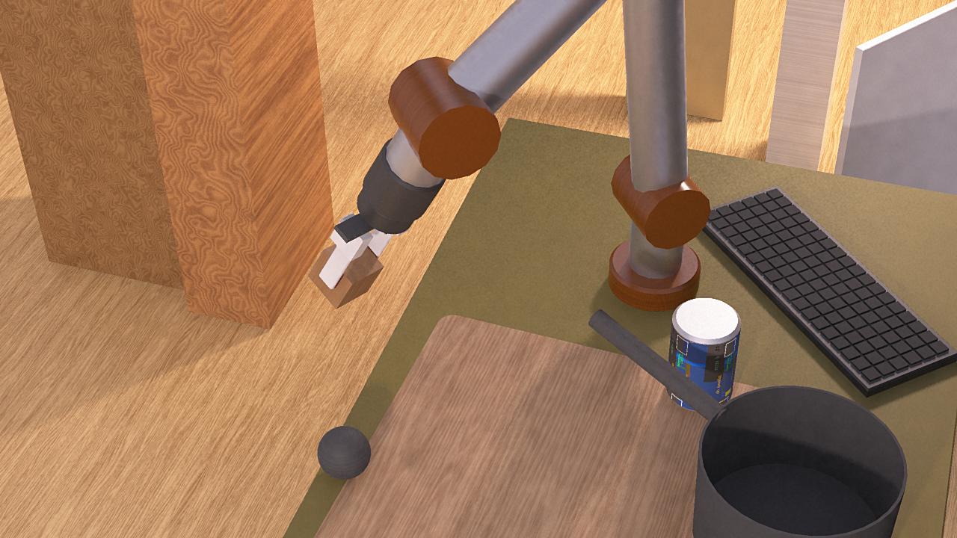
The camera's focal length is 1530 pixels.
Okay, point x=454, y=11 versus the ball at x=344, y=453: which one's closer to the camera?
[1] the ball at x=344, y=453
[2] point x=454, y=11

[1] the ball at x=344, y=453

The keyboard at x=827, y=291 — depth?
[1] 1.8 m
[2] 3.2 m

[1] 1.8 m

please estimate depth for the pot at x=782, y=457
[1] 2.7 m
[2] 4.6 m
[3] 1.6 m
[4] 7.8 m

[3] 1.6 m

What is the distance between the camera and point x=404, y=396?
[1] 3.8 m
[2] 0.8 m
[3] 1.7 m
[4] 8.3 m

[3] 1.7 m

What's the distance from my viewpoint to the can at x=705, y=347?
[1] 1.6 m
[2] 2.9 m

[1] 1.6 m

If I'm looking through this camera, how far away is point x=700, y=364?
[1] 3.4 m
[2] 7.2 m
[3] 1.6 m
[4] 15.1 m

[3] 1.6 m

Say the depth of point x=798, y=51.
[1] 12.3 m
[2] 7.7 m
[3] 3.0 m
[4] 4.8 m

[3] 3.0 m

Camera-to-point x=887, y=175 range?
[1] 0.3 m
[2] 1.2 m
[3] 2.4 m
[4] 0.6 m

[3] 2.4 m

